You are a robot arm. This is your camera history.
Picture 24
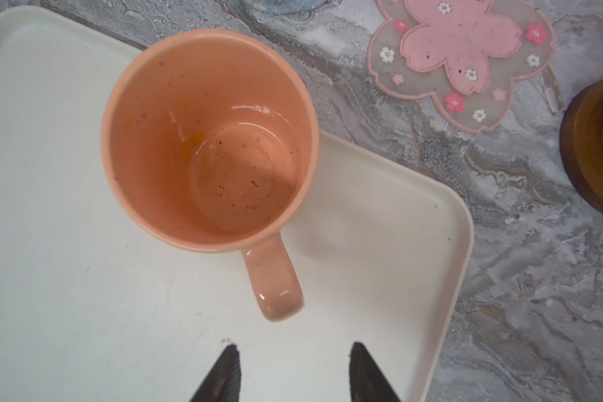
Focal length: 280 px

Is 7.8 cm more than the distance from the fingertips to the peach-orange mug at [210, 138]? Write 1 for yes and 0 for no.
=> 0
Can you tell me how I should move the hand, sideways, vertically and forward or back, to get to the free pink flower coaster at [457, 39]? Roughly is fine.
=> Head 14 cm right, 9 cm up and 19 cm forward.
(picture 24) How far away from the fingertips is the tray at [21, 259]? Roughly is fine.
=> The fingertips are 22 cm from the tray at [21, 259].
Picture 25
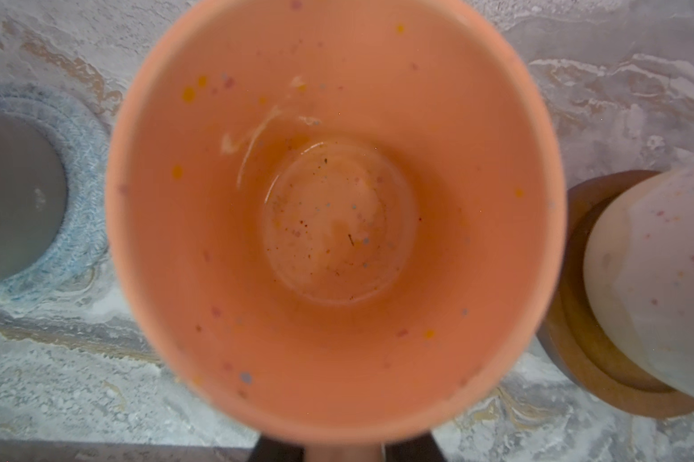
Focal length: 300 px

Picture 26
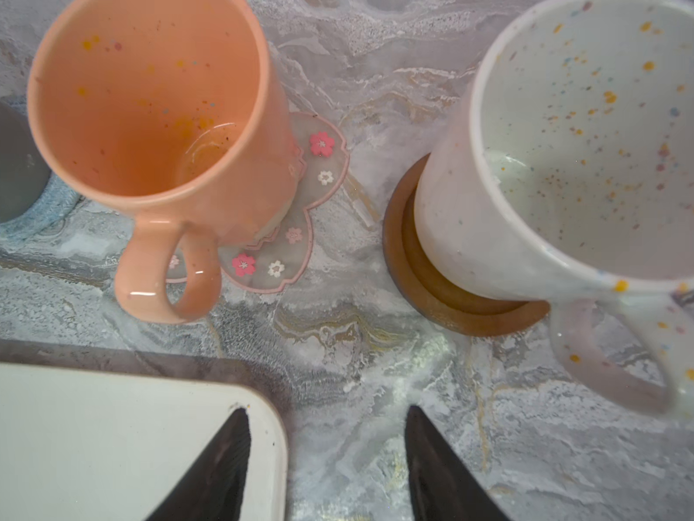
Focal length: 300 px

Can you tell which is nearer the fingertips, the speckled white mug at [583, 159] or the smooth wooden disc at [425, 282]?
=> It's the smooth wooden disc that's closer.
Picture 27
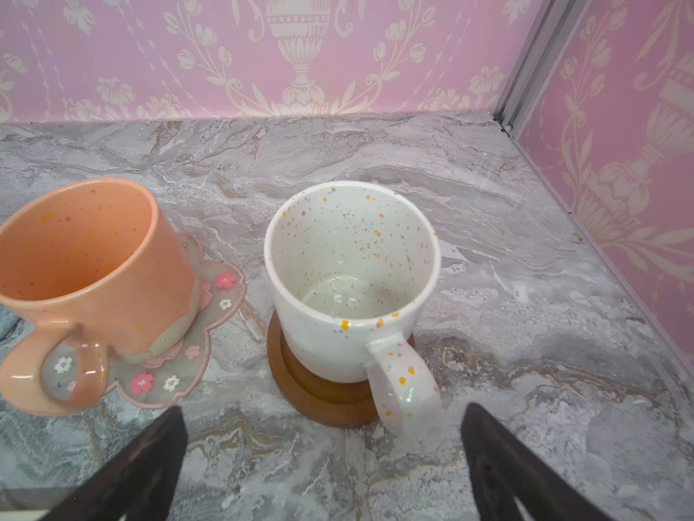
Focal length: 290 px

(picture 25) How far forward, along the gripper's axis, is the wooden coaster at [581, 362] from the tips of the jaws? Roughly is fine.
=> 4 cm from the fingertips.
